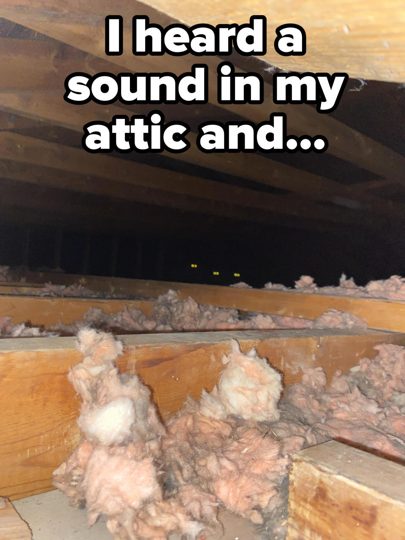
To grasp the clump of insulation at (231, 438), the gripper must open about 108 millimeters.
The z-distance from the camera to the clump of insulation at (231, 438) is 518 millimeters.
